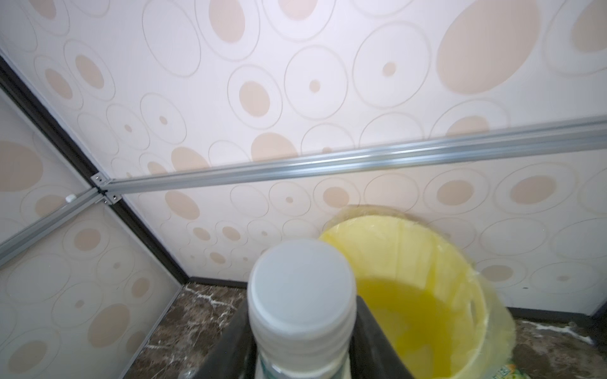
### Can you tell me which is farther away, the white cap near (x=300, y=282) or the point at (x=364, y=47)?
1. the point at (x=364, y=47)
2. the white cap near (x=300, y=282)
1

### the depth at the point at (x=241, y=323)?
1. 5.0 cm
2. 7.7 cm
2

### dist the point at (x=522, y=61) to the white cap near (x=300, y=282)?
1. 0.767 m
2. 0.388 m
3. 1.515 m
2

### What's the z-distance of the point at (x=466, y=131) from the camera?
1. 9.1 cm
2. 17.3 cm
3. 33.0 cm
3

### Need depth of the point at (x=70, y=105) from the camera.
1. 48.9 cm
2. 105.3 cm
1

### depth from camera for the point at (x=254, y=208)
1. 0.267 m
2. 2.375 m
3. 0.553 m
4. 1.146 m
3

